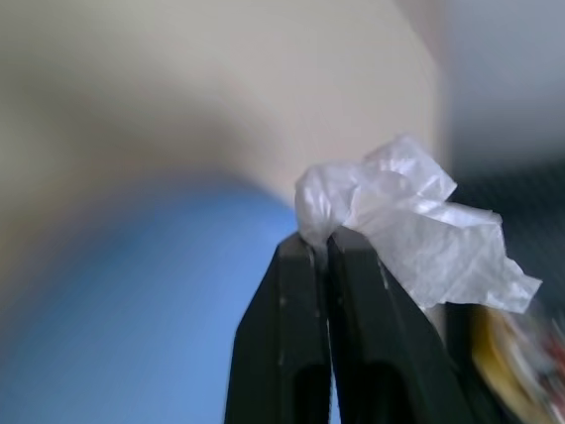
Question: Give the depth of the crumpled white paper wad located at [410, 227] relative to the camera.
Answer: 10.6 centimetres.

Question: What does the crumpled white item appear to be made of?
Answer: It appears to be made of thin, tissue-like paper.

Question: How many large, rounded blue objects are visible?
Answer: One

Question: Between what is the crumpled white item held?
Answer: Between the dark gripper jaws

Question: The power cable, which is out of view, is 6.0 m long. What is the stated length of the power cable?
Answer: The stated length of the power cable is 6.0 m.

